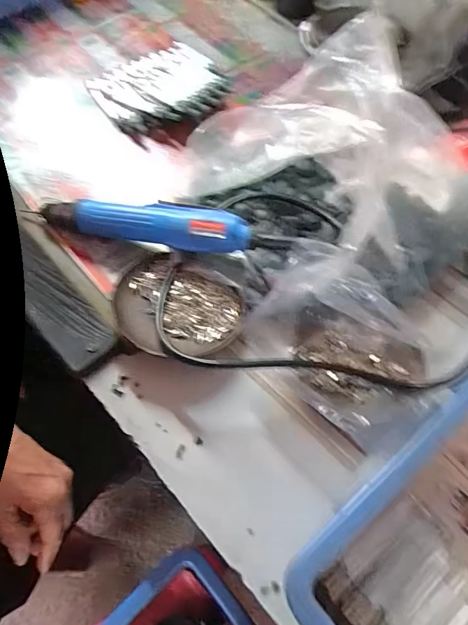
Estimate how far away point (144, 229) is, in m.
0.384
